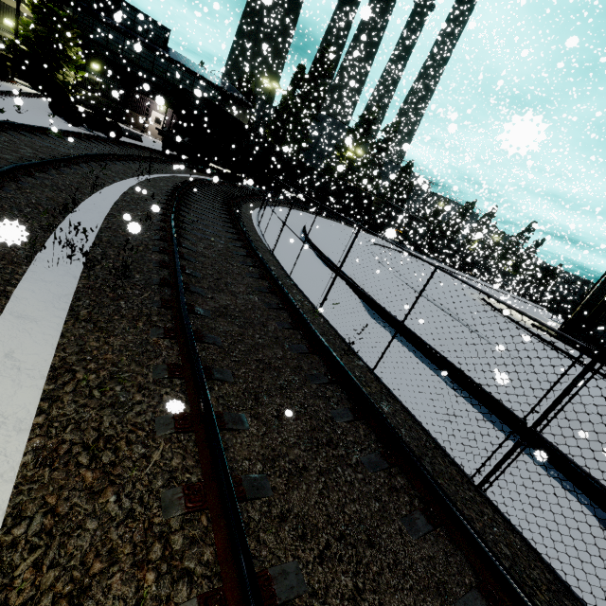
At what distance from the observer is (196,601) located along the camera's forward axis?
5.40 feet

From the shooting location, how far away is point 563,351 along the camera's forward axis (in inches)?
727

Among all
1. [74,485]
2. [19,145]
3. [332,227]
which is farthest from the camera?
[332,227]

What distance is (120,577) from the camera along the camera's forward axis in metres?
1.66

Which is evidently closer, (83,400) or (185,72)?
(83,400)

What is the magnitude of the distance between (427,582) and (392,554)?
0.98ft

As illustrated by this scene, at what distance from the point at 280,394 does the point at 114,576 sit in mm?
2105

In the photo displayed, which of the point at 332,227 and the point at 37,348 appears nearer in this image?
the point at 37,348

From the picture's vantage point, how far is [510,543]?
3.11 meters

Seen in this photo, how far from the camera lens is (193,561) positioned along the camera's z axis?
1821 millimetres

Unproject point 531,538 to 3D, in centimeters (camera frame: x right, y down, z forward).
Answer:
(257, 264, 340)

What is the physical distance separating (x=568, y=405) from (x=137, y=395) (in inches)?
412

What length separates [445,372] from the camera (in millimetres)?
7109

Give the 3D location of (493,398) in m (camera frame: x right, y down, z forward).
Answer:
(2.32, 1.16, 3.69)

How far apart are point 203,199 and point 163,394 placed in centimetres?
1136

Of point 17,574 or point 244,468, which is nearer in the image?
point 17,574

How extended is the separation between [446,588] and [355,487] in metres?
0.93

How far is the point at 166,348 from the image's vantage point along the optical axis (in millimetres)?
3398

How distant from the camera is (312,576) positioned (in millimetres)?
2033

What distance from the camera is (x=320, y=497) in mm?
2586

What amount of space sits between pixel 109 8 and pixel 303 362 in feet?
139

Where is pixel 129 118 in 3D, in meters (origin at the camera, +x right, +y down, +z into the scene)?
(-18.94, -20.08, 33.03)

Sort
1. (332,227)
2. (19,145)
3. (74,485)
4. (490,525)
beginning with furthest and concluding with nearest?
(332,227) → (19,145) → (490,525) → (74,485)
